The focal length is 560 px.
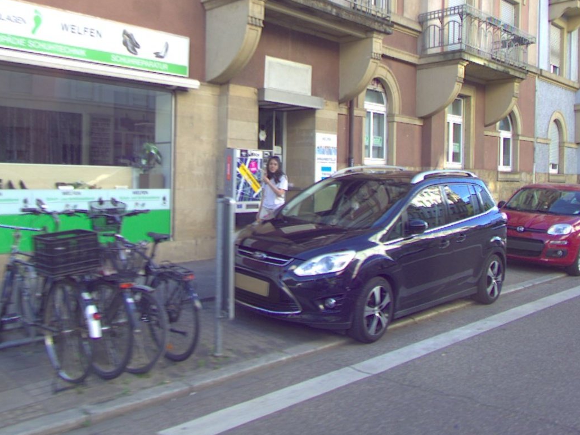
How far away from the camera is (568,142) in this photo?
22517 millimetres

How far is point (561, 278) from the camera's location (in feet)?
32.9

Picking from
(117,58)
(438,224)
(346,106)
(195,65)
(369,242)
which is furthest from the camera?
(346,106)

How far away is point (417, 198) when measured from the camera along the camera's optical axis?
23.9 feet

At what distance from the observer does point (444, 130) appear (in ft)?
48.4

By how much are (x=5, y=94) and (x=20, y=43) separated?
4506mm

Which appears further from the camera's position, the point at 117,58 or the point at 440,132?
the point at 440,132

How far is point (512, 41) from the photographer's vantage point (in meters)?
16.4

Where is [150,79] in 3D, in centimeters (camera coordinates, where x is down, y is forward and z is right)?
(-201, 815, -211)

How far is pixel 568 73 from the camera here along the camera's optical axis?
71.4ft

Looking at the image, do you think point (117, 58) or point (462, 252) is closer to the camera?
point (462, 252)

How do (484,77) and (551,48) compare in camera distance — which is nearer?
(484,77)

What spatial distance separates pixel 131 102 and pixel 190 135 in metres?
5.15

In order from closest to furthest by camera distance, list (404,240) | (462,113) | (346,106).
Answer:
(404,240) → (346,106) → (462,113)

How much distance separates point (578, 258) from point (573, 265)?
0.66 feet

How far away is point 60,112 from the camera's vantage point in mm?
11481

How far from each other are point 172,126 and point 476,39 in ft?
34.7

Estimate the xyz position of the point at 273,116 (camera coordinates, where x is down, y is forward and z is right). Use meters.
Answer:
(-2.41, 13.91, -0.42)

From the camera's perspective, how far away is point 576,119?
2303 centimetres

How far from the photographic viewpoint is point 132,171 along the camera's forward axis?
8.68 meters

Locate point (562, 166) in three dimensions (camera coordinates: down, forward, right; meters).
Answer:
(-1.90, 22.69, 9.98)

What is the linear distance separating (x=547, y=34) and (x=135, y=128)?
587 inches

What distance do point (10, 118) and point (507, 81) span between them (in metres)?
13.0
